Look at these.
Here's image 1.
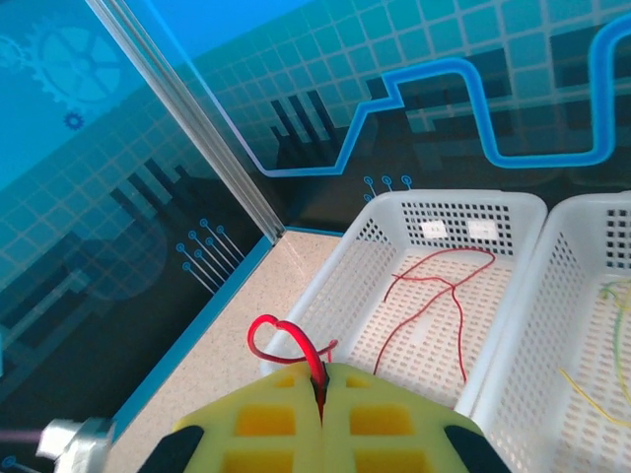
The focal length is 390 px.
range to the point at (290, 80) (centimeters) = 58.2
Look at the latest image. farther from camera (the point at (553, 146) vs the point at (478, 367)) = point at (553, 146)
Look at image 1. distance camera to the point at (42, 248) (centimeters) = 63.2
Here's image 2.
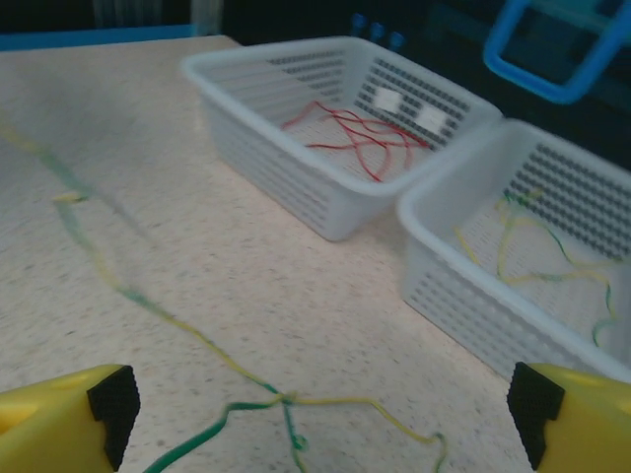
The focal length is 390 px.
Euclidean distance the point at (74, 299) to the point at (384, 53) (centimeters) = 52.6
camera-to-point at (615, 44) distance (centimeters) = 42.9
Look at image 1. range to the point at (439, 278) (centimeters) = 57.6
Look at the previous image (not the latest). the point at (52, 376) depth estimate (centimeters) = 65.7
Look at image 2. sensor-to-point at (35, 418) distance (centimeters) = 6.7
